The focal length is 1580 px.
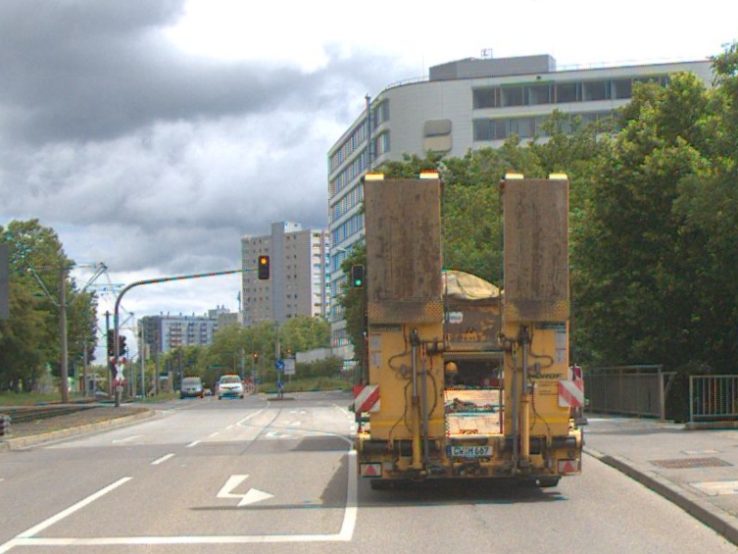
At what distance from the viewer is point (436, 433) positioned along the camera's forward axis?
17.2 m

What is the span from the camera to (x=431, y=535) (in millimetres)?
14245

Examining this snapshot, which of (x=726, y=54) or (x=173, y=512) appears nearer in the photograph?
(x=173, y=512)

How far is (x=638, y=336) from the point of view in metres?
40.8

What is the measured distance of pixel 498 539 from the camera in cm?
1383

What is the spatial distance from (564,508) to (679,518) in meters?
1.66

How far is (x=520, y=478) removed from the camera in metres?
17.2

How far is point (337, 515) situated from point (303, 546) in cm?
295

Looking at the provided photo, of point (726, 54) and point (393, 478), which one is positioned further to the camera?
point (726, 54)

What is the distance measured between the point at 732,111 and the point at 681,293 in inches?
277

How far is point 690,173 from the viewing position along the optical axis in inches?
1549

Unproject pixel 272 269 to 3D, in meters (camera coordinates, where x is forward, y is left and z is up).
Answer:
(71.41, 4.25, 0.32)

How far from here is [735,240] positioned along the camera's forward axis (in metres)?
35.6

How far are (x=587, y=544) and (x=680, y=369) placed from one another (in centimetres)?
2739

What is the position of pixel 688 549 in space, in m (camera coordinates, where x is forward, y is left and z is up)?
(12.75, -2.62, -2.13)

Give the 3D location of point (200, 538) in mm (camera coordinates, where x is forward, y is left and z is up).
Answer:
(14399, 1516, -2250)

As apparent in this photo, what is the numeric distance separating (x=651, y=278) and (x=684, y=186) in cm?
659

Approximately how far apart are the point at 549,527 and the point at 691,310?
89.8 ft

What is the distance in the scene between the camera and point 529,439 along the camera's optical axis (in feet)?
56.0

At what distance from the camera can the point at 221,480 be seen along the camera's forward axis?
2185cm
